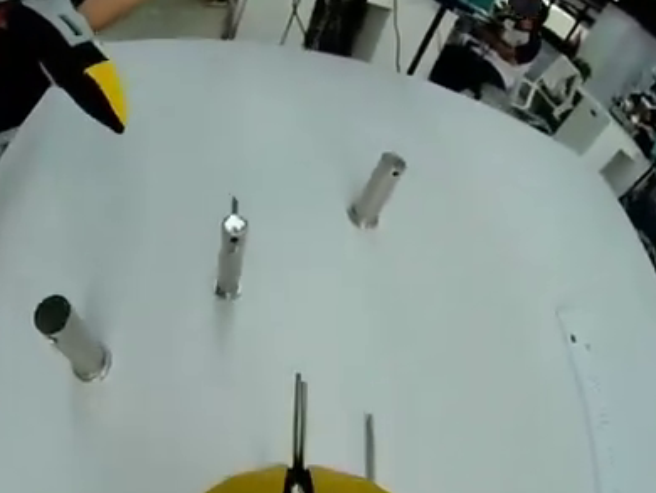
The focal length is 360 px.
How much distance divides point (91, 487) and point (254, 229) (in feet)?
0.663

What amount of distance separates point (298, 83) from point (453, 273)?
0.298m

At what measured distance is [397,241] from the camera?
297mm

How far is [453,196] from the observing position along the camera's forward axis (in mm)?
371

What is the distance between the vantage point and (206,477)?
0.149m

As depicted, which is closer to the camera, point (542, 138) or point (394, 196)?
point (394, 196)

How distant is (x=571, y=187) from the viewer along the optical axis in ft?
1.862

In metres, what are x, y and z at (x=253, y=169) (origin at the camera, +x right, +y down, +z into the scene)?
(-0.062, -0.068, 0.298)

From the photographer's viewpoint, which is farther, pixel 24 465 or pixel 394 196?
pixel 394 196

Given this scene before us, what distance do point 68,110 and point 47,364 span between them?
0.285 metres

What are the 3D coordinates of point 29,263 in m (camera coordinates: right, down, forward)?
(-0.204, 0.002, 0.184)

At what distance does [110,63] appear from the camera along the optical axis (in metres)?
0.168

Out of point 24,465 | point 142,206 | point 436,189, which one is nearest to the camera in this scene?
point 24,465

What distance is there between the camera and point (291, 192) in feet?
0.962

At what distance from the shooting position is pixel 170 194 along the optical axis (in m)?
0.255

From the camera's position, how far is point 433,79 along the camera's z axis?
7.023 feet

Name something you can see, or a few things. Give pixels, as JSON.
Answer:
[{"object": "cotter pin", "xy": [300, 406]}]

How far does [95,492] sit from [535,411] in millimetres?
324
